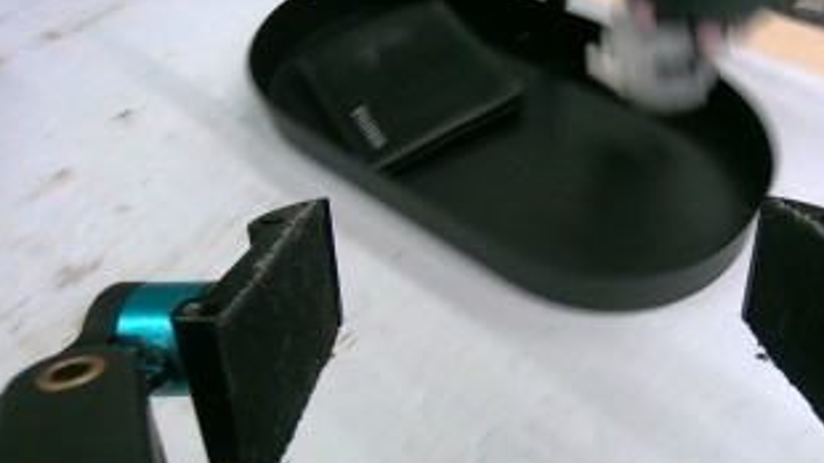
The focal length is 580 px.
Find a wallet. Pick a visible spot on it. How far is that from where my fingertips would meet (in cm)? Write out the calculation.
Where the fingertips would meet: at (541, 299), depth ≈ 11.2 cm
Wallet: at (400, 78), depth ≈ 32.2 cm
Ahead = object depth − fingertip depth = 32.2 − 11.2 = 21.0 cm
Right of the fingertips ≈ -6.2 cm
Down from the fingertips ≈ -11.1 cm
Distance = √(ahead² + right² + down²) = √(21.0² + (-6.2)² + (-11.1)²) = 24.5 cm
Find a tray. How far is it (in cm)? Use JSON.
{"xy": [599, 288], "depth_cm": 23.5}
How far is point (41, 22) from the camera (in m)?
0.41
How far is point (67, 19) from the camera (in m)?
0.41
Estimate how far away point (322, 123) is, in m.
0.33
